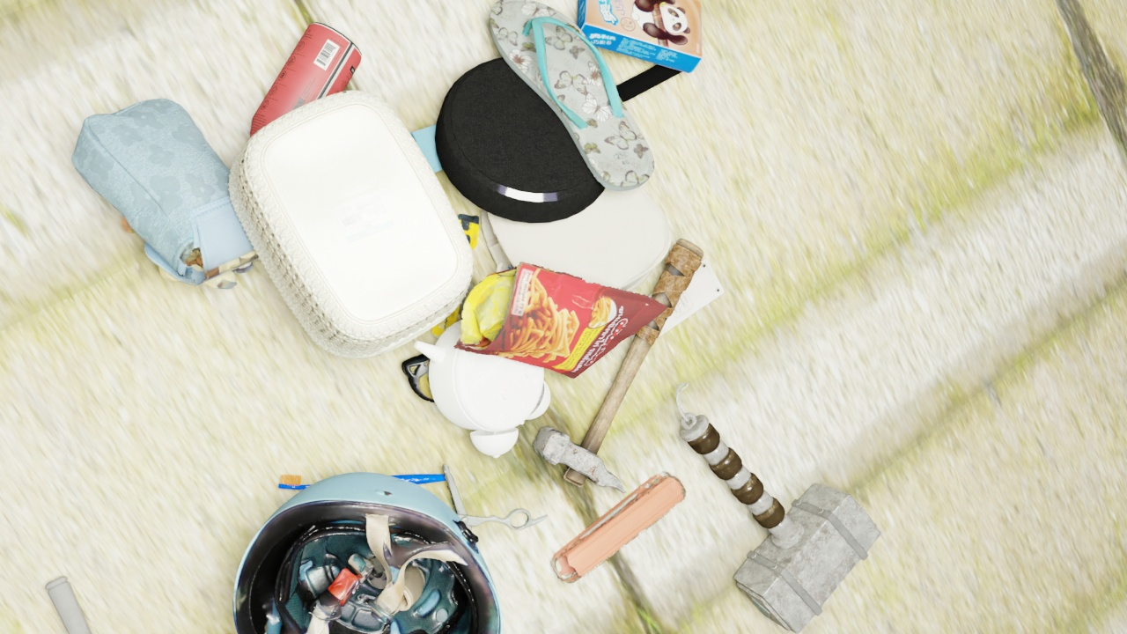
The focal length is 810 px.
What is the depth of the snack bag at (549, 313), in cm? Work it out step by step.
Opposite edges: (459, 347), (665, 307)
Physical size across the view ≈ 21.9 cm
Size in the image = √((665 − 459)² + (347 − 307)²) = 210 px
Depth = focal length × physical size / size in the image = 810 × 21.9 / 210 = 84.5 cm
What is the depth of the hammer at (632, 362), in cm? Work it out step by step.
Opposite edges: (693, 243), (566, 479)
Physical size across the view ≈ 31.9 cm
Size in the image = √((693 − 566)² + (479 − 243)²) = 268 px
Depth = focal length × physical size / size in the image = 810 × 31.9 / 268 = 96.4 cm
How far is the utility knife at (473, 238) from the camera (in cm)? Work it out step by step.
Opposite edges: (470, 215), (441, 334)
Physical size across the view ≈ 13.9 cm
Size in the image = √((470 − 441)² + (334 − 215)²) = 122 px
Depth = focal length × physical size / size in the image = 810 × 13.9 / 122 = 92.3 cm
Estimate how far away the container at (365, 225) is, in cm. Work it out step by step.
Opposite edges: (287, 113), (413, 340)
Physical size across the view ≈ 24.1 cm
Size in the image = √((413 − 287)² + (340 − 113)²) = 260 px
Depth = focal length × physical size / size in the image = 810 × 24.1 / 260 = 75.1 cm
